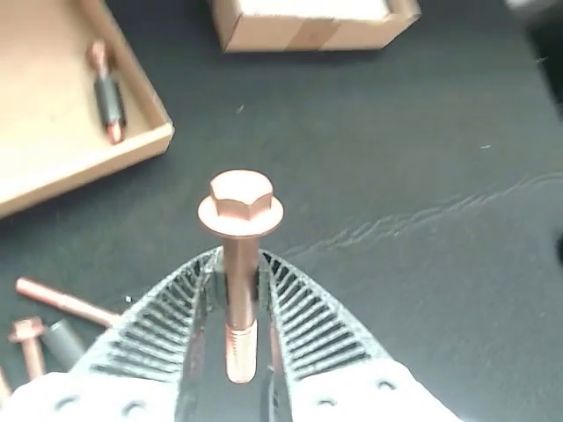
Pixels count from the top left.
[request] How far off is the shorter copper bolt at (27, 338) from whoever took this picture?
[reply] The shorter copper bolt at (27, 338) sits 0.242 m from the camera.
[request] From the camera, how far is the copper-coloured hex-flange metal bolt at (240, 209)?
[reply] The z-distance from the camera to the copper-coloured hex-flange metal bolt at (240, 209) is 0.107 m.
[request] Estimate the real-world distance between the copper-coloured hex-flange metal bolt at (240, 209) and the shorter copper bolt at (27, 338).
[reply] A string stretched from the copper-coloured hex-flange metal bolt at (240, 209) to the shorter copper bolt at (27, 338) would measure 0.210 m.
[request] Check whether the dark loose sleeve at (67, 342) lies at a greater depth than the black cloth-covered table at (422, 158).
[reply] No.
